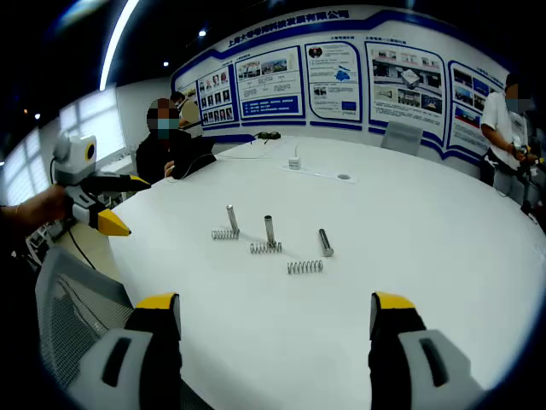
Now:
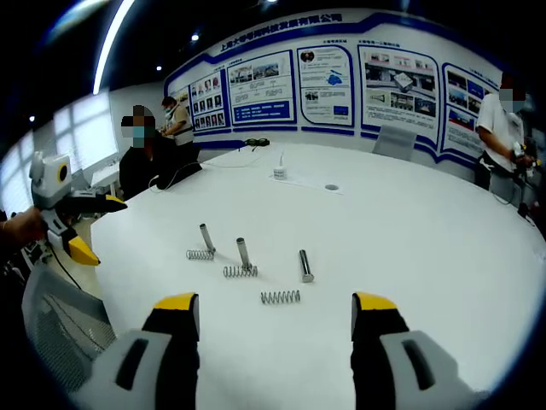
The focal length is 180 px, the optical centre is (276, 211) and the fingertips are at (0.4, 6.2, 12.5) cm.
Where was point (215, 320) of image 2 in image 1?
[243, 292]
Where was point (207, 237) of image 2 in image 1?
[233, 219]
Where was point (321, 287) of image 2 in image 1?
[340, 261]
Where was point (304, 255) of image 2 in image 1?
[323, 233]
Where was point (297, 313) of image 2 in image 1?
[320, 282]
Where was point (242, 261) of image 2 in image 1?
[268, 238]
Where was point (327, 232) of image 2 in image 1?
[342, 215]
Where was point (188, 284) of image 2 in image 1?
[213, 262]
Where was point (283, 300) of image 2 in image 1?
[308, 269]
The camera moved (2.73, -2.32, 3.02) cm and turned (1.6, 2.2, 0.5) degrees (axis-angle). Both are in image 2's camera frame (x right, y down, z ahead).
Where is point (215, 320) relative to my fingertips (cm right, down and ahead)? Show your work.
In image 1: (243, 292)
Lens distortion: too large to triangulate
Estimated depth ≈ 19.2 cm
Right of the camera ≈ -7.9 cm
Down from the camera ≈ 14.2 cm
Offset = (right, down, depth) − fingertips = (-7.9, 14.2, 19.2) − (0.4, 6.2, 12.5) = (-8.3, 8.0, 6.7) cm
Between the fingers? no
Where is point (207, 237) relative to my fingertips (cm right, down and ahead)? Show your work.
In image 1: (233, 219)
Lens distortion: too large to triangulate
Estimated depth ≈ 28.8 cm
Right of the camera ≈ -11.6 cm
Down from the camera ≈ 4.5 cm
Offset = (right, down, depth) − fingertips = (-11.6, 4.5, 28.8) − (0.4, 6.2, 12.5) = (-12.0, -1.7, 16.3) cm
Between the fingers? no
